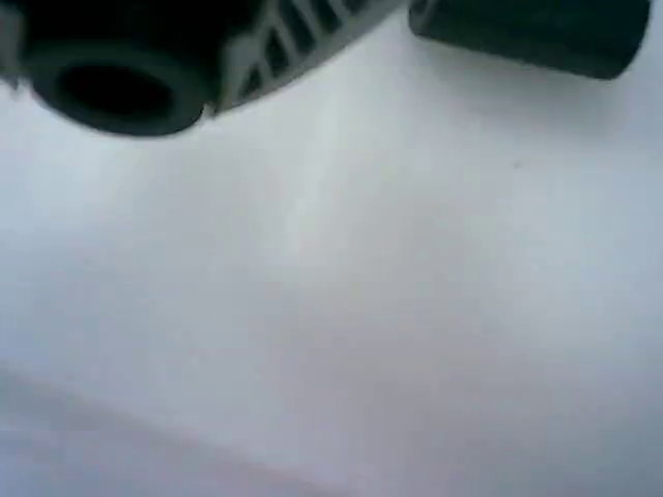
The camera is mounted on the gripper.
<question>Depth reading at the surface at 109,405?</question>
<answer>Approx. 18.2 cm</answer>
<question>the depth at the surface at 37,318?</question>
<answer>Approx. 17.6 cm</answer>
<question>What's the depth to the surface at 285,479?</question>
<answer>Approx. 18.7 cm</answer>
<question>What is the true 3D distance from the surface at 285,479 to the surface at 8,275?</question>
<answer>Approx. 13.0 cm</answer>
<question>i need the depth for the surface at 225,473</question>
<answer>Approx. 18.7 cm</answer>
